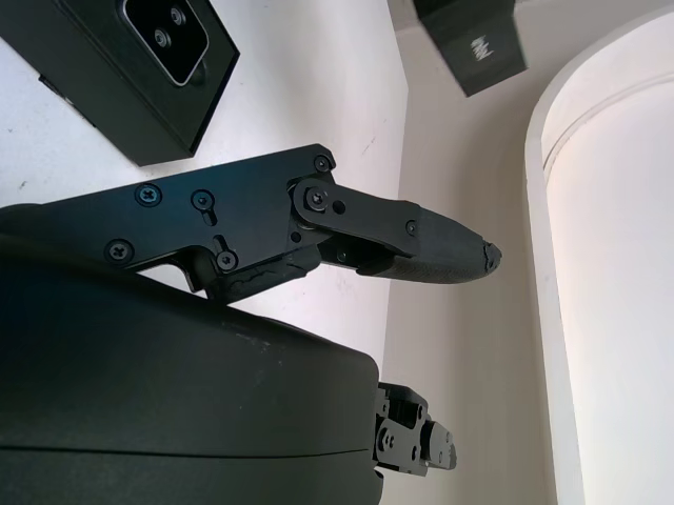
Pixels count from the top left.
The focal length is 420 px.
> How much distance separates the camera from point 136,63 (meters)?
Roughly 0.182 meters.
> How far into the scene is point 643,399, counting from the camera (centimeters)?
Roughly 55.0 centimeters.
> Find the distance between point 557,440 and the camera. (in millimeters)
Roughly 474 millimeters.
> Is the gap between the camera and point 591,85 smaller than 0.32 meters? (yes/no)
No.
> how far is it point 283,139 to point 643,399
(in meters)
Roughly 0.573 meters.
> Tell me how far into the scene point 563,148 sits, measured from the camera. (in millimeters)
Roughly 768 millimeters.
